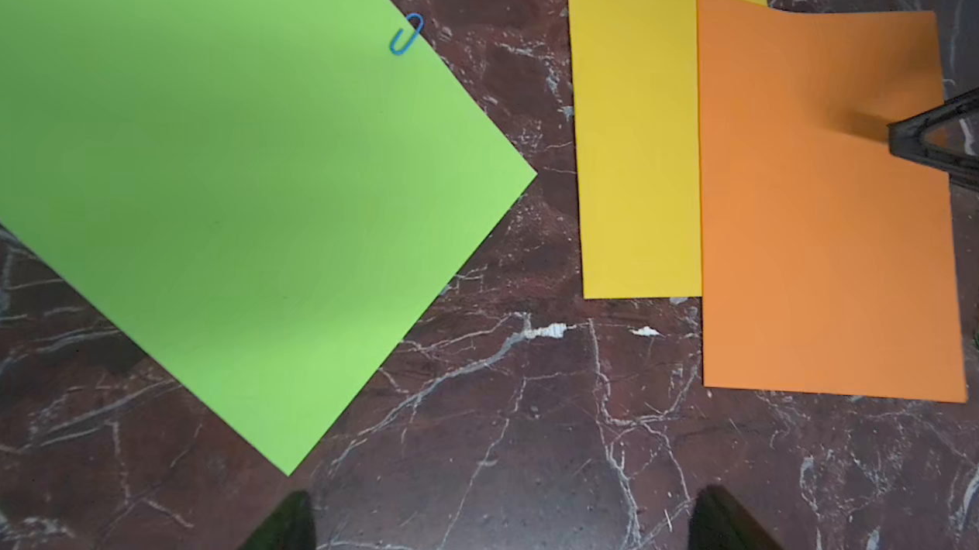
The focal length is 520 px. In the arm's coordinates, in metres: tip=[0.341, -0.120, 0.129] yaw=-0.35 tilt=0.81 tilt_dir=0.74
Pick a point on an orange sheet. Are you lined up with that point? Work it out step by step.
Orange sheet: pixel (818, 232)
Where the gripper would land if lowered straight down: (373, 425)
Gap right in the picture ≈ 0.254 m
Gap up in the picture ≈ 0.088 m
Picture right, in the arm's axes = (cos(yaw), sin(yaw)) = (cos(-0.35), sin(-0.35)) = (0.939, -0.343)
Picture up, in the arm's axes = (-sin(yaw), cos(yaw)) = (0.343, 0.939)
Move = gap right × picture right + gap up × picture up = 0.254 × (0.939, -0.343) + 0.088 × (0.343, 0.939) = (0.269, -0.004) m
New position = tip + move = (0.341, -0.120) + (0.269, -0.004) = (0.610, -0.124) m
Distance to move = √(0.269² + (-0.004)²) = 0.269 m
Lined up (within 0.02 m)? 0.269 ≥ 0.02, so no
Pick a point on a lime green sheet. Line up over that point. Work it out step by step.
Lime green sheet: pixel (125, 112)
Where the gripper would land if lowered straight down: (373, 425)
Gap right in the picture ≈ -0.089 m
Gap up in the picture ≈ 0.099 m
Picture right, in the arm's axes = (cos(yaw), sin(yaw)) = (cos(-0.35), sin(-0.35)) = (0.939, -0.343)
Picture up, in the arm's axes = (-sin(yaw), cos(yaw)) = (0.343, 0.939)
Move = gap right × picture right + gap up × picture up = -0.089 × (0.939, -0.343) + 0.099 × (0.343, 0.939) = (-0.050, 0.123) m
New position = tip + move = (0.341, -0.120) + (-0.050, 0.123) = (0.291, 0.003) m
Distance to move = √((-0.050)² + 0.123²) = 0.133 m
Lined up before moving (within 0.02 m)? 0.133 ≥ 0.02, so no
